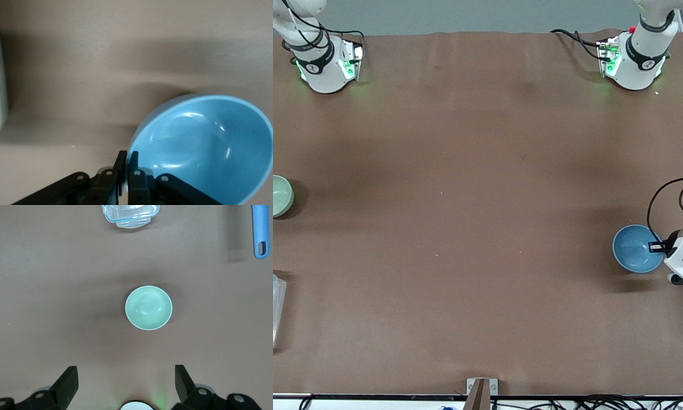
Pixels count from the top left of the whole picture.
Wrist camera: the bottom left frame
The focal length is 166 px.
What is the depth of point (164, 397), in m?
0.64
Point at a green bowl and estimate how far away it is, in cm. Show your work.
Location: (148, 307)
Endpoints: (125, 308), (172, 308)
Size in pixels = 172 - 125 = 47 px
Real size ≈ 13.6 cm
Depth = focal length * real size / size in pixels = 166 * 13.6 / 47 = 48.0 cm
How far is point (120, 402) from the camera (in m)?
0.66
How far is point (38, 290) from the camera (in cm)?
53.7
